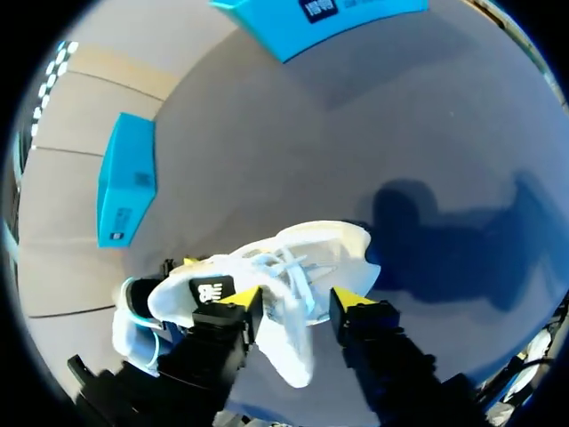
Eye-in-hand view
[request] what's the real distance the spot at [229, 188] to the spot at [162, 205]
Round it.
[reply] 23 centimeters
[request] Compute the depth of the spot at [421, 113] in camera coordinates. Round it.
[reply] 16 centimeters
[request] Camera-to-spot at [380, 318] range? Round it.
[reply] 7 centimeters
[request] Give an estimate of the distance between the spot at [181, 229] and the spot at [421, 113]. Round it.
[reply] 43 centimeters
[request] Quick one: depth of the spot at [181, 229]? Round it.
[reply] 32 centimeters
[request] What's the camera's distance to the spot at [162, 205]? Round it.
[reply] 36 centimeters
